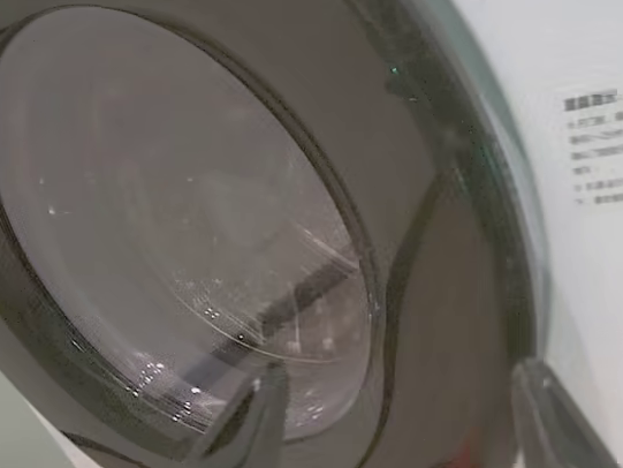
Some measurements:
Q: Can you tell how far point column 180, row 89 is from the camera? Give it in millimeters. Roughly is fine. Digits only.
A: 344
Q: Identify the one closer to the camera: point column 344, row 213 or point column 111, row 466.
A: point column 344, row 213
Q: Between point column 401, row 315 and point column 180, row 89, what's the distance? Give it in millimeters. Roughly is fine. Digits only.
A: 176
Q: Let me know the depth of point column 401, row 315. Give it in millimeters. Roughly is fine. Digits only.
A: 286
Q: I want to know how far point column 187, row 301 is from the camera. Give it in millimeters. Roughly is fine. Digits only.
A: 457
Q: Of the two, point column 6, row 287 and point column 336, row 363, which is closest to the camera?
A: point column 336, row 363
